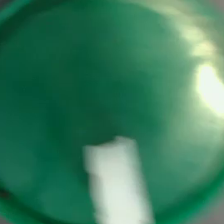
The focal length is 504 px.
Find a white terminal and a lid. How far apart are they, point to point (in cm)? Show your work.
White terminal: at (119, 194), depth ≈ 15.7 cm
Lid: at (96, 68), depth ≈ 14.7 cm
Gap across the image ≈ 3.9 cm
Depth gap = 15.7 − 14.7 = 1.0 cm
Straight-line distance = √(gap across the image² + depth gap²) = √(3.9² + 1.0²) = 4.0 cm
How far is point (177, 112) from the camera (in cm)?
15.3
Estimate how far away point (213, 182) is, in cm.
16.1
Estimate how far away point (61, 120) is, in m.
0.153
